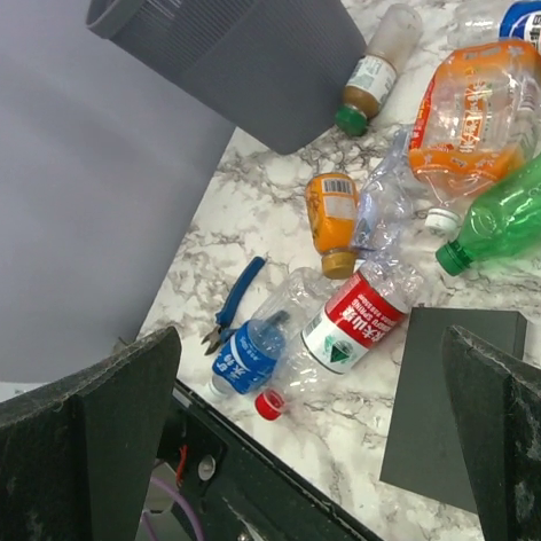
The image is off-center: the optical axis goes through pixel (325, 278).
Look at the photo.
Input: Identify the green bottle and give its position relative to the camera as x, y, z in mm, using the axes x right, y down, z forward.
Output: (153, -50, 368)
